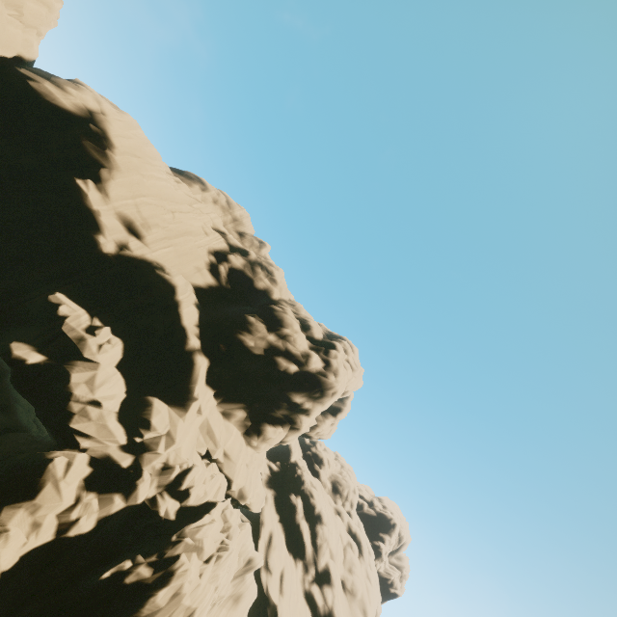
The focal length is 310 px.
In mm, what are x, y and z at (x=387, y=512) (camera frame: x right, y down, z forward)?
(16348, 42424, 64188)

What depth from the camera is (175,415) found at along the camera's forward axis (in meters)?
18.8

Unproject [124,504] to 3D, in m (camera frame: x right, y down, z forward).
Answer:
(-8.87, 9.48, 14.91)

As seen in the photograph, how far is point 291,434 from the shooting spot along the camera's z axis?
27.1 m

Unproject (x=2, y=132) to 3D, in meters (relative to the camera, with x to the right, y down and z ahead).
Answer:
(-19.53, -11.23, 19.69)

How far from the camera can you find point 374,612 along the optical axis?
40375 millimetres

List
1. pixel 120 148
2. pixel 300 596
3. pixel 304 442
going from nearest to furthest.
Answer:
pixel 120 148 < pixel 300 596 < pixel 304 442

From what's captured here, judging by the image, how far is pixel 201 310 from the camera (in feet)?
80.1

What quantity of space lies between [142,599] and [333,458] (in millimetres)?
48231

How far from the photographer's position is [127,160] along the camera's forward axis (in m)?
22.9

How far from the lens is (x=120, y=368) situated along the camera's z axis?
61.5ft

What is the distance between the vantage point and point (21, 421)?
57.0 ft

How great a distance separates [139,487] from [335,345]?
67.3 ft

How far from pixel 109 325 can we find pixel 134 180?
1138 cm

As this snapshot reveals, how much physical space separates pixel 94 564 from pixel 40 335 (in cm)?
1165

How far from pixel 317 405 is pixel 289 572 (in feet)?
62.3

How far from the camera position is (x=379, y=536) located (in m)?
60.4

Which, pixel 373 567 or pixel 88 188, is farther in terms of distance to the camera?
pixel 373 567

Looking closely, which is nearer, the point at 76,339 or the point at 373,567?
the point at 76,339

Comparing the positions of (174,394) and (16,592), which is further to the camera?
(174,394)

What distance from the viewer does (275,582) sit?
29.5 metres

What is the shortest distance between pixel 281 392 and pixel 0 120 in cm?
2645

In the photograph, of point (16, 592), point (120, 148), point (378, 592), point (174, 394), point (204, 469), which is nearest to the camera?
point (16, 592)
